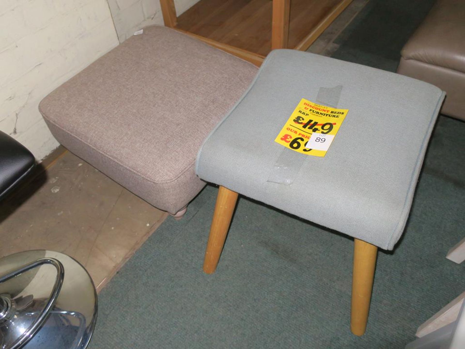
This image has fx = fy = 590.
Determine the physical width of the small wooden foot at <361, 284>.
3.8 cm
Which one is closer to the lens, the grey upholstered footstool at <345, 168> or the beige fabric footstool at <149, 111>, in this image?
the grey upholstered footstool
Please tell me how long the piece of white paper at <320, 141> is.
5.6 cm
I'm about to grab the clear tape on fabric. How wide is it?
4.7 cm
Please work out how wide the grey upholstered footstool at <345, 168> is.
41.7 cm
